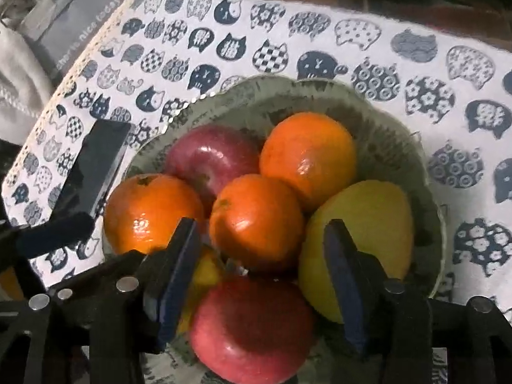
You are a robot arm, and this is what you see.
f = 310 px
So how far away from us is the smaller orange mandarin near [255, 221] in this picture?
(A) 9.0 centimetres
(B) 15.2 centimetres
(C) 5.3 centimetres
B
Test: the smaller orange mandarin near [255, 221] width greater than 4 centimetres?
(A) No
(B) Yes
B
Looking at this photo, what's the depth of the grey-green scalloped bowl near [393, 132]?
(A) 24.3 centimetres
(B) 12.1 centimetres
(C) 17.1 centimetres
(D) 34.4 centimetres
C
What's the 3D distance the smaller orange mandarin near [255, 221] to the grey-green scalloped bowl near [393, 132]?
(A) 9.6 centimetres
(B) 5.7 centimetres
A
